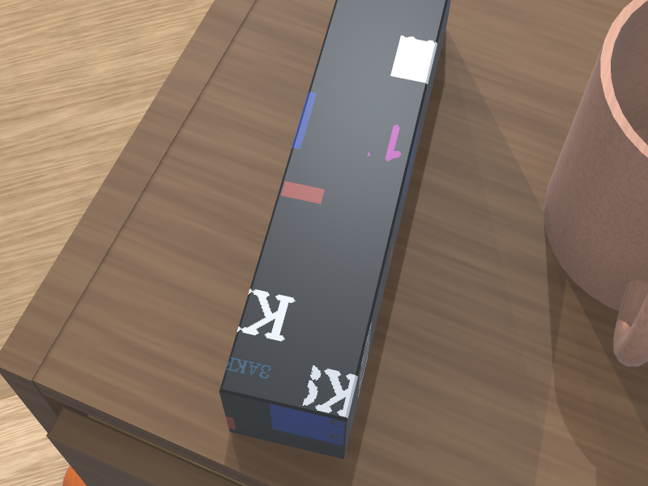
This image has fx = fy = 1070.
From this vantage point, how far off is the box at (334, 228)? Answer: About 340 mm.
From this vantage point, how far off is the surface at (166, 40)? Answer: About 2205 mm.
From this vantage point, how far off is the surface at (140, 176)? Answer: About 397 mm.
From this vantage point, how far off is the surface at (221, 296)? Answer: About 376 mm.
